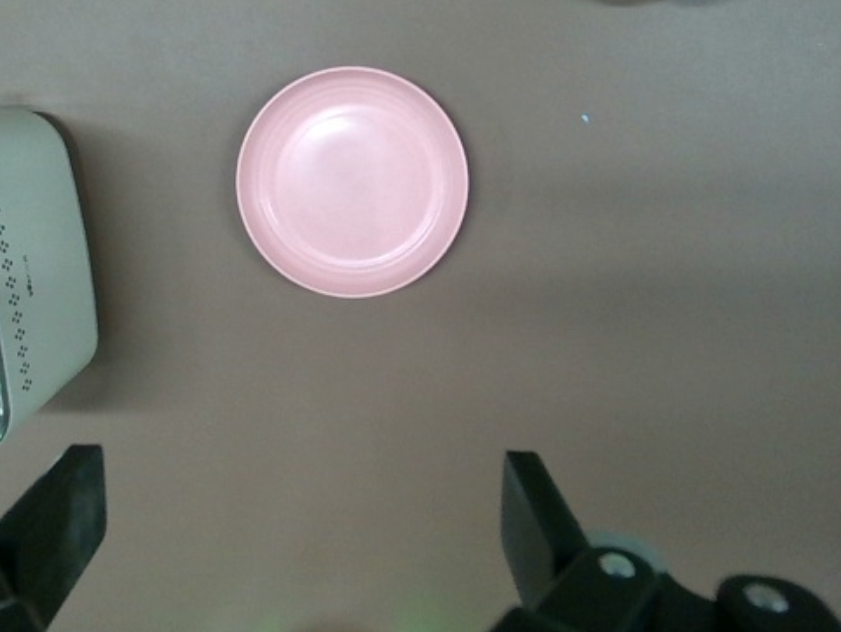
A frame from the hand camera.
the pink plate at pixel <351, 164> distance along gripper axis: 0.439 metres
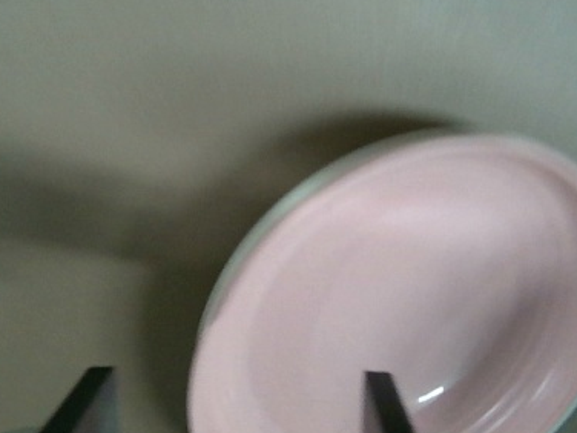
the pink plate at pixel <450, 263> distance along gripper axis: 0.098 metres
